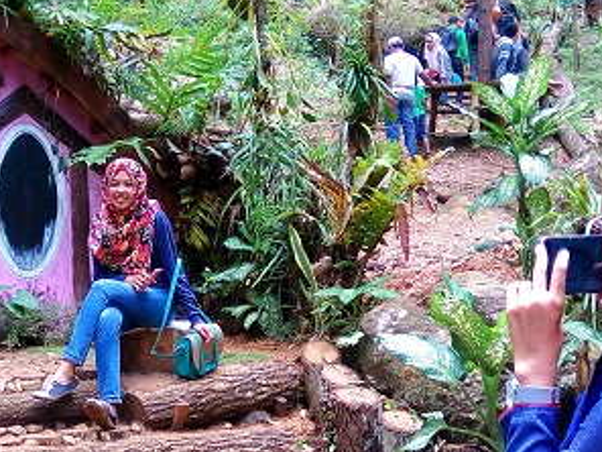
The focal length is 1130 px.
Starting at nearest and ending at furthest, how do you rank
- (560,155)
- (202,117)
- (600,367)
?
(600,367) < (202,117) < (560,155)

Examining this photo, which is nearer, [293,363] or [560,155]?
[293,363]

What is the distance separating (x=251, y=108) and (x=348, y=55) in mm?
777

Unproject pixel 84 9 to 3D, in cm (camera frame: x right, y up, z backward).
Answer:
(-156, 156, -810)

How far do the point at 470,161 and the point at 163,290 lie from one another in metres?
8.48

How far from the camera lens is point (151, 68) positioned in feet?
26.8

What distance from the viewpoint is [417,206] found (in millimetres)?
11689

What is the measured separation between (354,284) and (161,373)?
5.09ft

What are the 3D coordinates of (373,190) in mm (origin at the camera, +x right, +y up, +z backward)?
(467, 231, -7481)

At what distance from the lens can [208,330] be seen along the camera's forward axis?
6.52m

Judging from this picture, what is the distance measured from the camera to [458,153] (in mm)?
14763

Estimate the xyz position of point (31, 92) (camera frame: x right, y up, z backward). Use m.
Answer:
(-1.94, 0.96, -8.05)

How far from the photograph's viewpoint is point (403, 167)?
7471mm

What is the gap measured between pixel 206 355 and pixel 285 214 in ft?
4.74

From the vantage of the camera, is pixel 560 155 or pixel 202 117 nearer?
pixel 202 117

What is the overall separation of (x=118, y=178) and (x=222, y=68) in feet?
7.09

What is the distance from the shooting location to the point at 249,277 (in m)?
7.81

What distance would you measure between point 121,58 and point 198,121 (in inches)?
29.1

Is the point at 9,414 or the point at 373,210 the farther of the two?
the point at 373,210

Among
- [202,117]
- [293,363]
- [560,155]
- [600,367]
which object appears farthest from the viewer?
[560,155]

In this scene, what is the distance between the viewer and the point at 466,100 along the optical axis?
15.7 meters

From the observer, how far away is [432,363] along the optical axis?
5247 mm

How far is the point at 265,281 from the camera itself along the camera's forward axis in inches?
307
